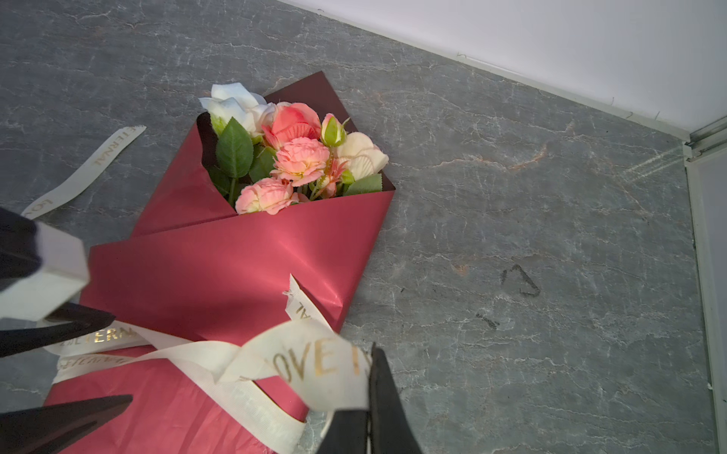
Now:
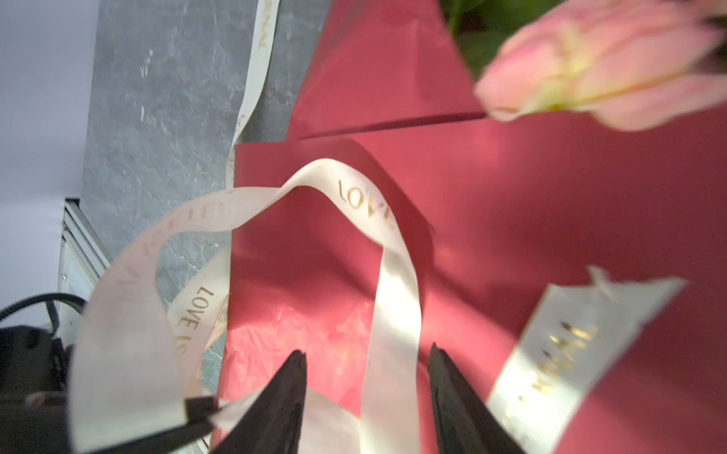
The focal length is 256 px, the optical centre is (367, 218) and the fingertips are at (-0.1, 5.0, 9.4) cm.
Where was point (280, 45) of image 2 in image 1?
[116, 180]
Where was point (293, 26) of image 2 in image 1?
[131, 171]
